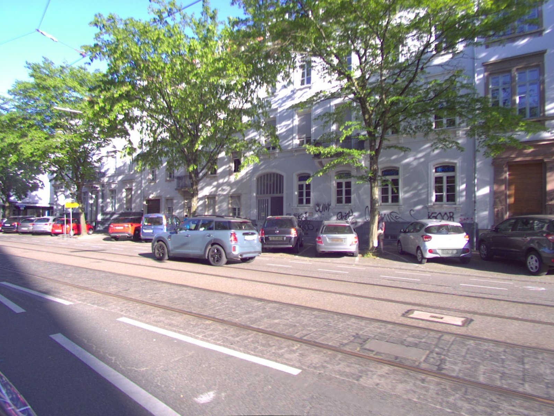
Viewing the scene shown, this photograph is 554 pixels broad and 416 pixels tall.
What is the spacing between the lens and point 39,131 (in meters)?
25.4

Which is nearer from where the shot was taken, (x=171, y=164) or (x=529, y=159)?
(x=529, y=159)

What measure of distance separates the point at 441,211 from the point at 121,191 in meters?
28.4

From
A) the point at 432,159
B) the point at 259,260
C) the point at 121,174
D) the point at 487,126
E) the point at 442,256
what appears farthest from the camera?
the point at 121,174

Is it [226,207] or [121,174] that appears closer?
[226,207]

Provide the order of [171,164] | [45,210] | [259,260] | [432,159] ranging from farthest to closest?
[45,210], [171,164], [432,159], [259,260]

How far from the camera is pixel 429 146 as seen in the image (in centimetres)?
1744

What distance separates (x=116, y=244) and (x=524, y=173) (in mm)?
22563

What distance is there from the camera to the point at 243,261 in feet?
33.5

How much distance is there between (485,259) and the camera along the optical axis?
12786mm

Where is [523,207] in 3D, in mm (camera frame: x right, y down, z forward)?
(10861, -27, 15496)

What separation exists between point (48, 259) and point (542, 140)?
2015 cm

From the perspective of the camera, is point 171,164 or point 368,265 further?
point 171,164

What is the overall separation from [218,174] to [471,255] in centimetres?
1811

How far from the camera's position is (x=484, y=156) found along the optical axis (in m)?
16.1

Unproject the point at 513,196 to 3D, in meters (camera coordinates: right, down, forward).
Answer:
(10.58, -0.49, 15.70)

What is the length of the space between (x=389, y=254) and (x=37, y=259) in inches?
544

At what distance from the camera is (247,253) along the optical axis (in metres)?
10.2

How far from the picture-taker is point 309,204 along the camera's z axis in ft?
80.6

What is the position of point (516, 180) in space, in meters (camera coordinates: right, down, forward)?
(10.68, -1.19, 15.64)

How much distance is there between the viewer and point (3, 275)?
8505 mm

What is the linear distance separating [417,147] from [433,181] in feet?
6.18

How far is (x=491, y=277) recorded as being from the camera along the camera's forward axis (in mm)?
10179
